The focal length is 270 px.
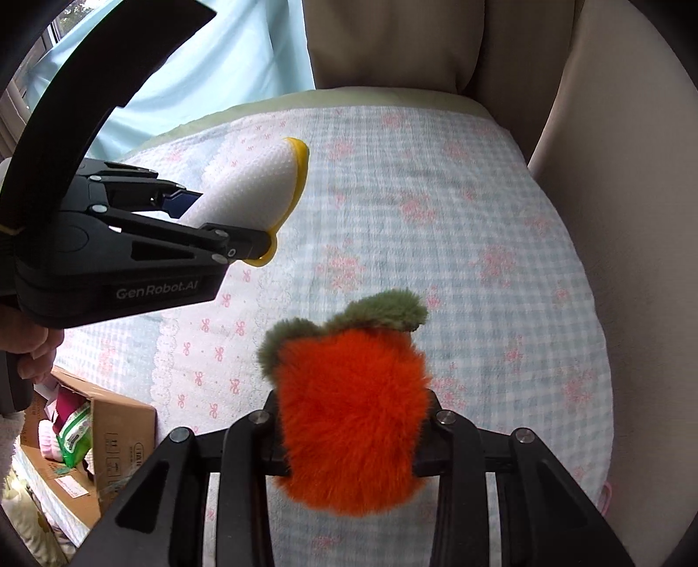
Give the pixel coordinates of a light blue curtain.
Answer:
(209, 65)

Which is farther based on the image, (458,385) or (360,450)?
(458,385)

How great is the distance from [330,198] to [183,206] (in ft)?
0.680

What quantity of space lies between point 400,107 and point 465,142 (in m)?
0.144

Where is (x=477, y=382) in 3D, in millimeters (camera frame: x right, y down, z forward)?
(117, 89, 212)

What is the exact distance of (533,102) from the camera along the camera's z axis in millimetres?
392

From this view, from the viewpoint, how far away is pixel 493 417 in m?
0.196

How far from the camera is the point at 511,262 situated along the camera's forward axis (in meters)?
0.260

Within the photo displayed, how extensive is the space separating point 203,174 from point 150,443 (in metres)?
0.410

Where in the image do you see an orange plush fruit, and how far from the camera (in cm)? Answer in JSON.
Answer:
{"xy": [352, 415], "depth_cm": 6.5}

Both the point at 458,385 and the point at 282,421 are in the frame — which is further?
the point at 458,385

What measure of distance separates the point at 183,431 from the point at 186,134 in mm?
655

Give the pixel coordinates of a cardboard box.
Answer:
[108, 446]

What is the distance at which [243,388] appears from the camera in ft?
0.772

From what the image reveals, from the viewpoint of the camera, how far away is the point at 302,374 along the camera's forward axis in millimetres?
75

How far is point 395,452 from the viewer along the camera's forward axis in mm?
62

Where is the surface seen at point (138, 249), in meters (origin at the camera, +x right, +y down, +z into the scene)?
(-0.069, -0.012, 0.068)

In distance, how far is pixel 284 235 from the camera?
305 millimetres

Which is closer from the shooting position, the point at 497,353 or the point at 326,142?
the point at 497,353

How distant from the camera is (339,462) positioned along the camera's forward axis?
0.196ft
